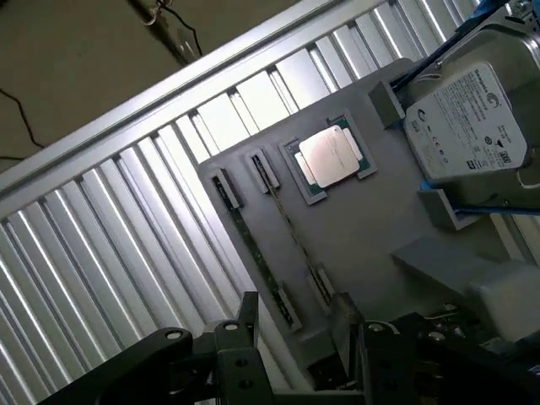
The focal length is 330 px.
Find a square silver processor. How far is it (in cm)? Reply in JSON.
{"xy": [331, 157], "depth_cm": 26.9}
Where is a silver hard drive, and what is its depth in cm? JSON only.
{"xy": [467, 127], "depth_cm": 19.6}
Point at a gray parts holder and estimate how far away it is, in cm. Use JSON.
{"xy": [363, 245], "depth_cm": 28.4}
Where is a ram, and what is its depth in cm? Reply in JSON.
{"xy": [257, 259], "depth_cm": 28.1}
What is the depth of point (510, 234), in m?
0.289
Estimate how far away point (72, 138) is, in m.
0.300
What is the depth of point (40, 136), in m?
1.195
